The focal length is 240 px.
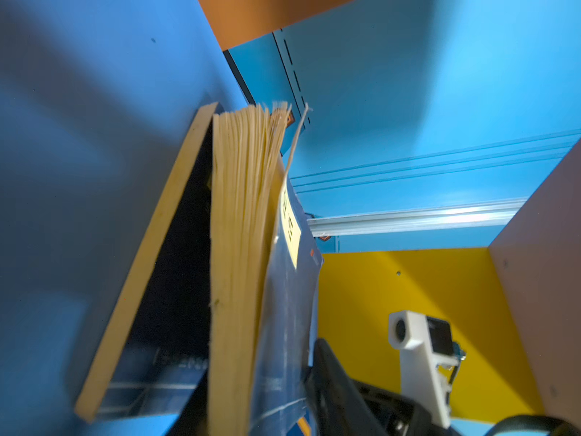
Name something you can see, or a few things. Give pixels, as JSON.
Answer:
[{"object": "fanned pages", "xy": [240, 264]}]

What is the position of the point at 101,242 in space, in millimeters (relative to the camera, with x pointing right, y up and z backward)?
(-64, -8, -78)

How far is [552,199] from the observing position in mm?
249

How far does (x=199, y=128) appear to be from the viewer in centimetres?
12.4

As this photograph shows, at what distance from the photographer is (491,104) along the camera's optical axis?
407 millimetres

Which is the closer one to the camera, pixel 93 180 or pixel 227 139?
pixel 93 180

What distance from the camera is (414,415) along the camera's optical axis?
0.182 metres

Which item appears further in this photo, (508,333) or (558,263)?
(508,333)

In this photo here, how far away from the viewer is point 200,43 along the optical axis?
0.142 meters

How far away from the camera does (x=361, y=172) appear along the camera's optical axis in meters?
0.578

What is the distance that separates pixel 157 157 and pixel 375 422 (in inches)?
4.53

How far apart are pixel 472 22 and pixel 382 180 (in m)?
0.332

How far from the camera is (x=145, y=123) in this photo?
98 millimetres

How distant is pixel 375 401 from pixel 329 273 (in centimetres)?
23.9

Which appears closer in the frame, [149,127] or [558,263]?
[149,127]

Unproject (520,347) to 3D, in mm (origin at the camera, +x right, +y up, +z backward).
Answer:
(276, -146, -317)

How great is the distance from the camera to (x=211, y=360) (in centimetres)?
6.2

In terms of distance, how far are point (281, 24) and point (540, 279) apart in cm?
39.2
